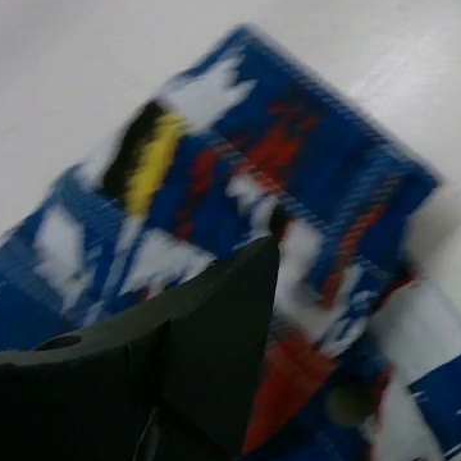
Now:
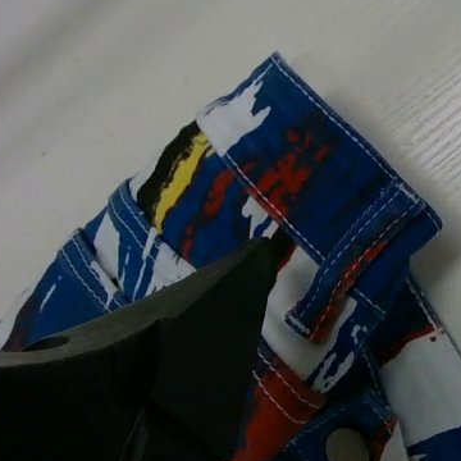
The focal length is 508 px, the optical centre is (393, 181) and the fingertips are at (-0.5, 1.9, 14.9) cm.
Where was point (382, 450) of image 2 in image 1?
[380, 395]
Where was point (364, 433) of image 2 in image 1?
[362, 382]
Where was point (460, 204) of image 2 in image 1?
[422, 149]
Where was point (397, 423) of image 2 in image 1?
[392, 368]
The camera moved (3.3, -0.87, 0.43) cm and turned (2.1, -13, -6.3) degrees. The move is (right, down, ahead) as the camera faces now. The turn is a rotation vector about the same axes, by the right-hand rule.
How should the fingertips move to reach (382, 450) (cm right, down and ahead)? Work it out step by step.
In image 1: (380, 395)
Lens distortion: small
Without the rotation = (380, 395) rotated by (-2.1, 13, 6.3) degrees = (472, 424)
Disparity in x = 472 − 382 = 90 px
Pixels from centre = 472 − 393 = 79 px
Depth = (focal length × move right − pixels from centre × move ahead) ÷ disparity = (508 × 3.3 − 79 × 0.43) ÷ 90 = (1676.4 − 33.97) ÷ 90 = 1642.43 ÷ 90 = 18.2 cm
Right of the camera = (x − centre x) × depth ÷ focal length = (382 − 393) × 18.2 ÷ 508 = -0.4 cm
Down from the camera = (y − centre y) × depth ÷ focal length = (450 − 181) × 18.2 ÷ 508 = 9.6 cm
From the fingertips = (right, down, depth) − fingertips = (-0.4, 9.6, 18.2) − (-0.5, 1.9, 14.9) = (0.1, 7.7, 3.3) cm
Between the fingers? no
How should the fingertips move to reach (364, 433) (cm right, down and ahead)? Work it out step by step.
In image 1: (362, 382)
Lens distortion: small
Without the rotation = (362, 382) rotated by (-2.1, 13, 6.3) degrees = (455, 407)
Disparity in x = 455 − 364 = 91 px
Pixels from centre = 455 − 393 = 62 px
Depth = (focal length × move right − pixels from centre × move ahead) ÷ disparity = (508 × 3.3 − 62 × 0.43) ÷ 91 = (1676.4 − 26.66) ÷ 91 = 1649.74 ÷ 91 = 18.1 cm
Right of the camera = (x − centre x) × depth ÷ focal length = (364 − 393) × 18.1 ÷ 508 = -1.0 cm
Down from the camera = (y − centre y) × depth ÷ focal length = (433 − 181) × 18.1 ÷ 508 = 9.0 cm
From the fingertips = (right, down, depth) − fingertips = (-1.0, 9.0, 18.1) − (-0.5, 1.9, 14.9) = (-0.5, 7.1, 3.2) cm
Between the fingers? no
